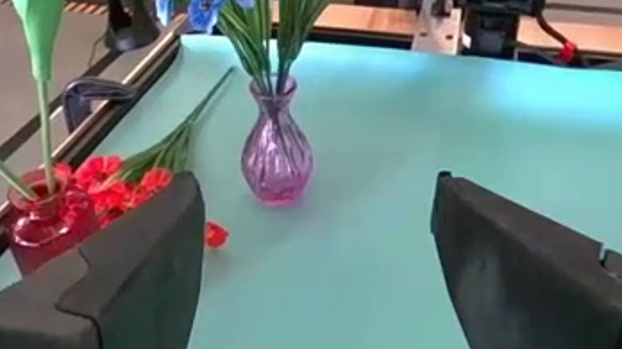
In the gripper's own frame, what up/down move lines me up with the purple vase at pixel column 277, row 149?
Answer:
14.1cm down
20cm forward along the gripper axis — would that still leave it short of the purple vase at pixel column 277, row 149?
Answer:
yes
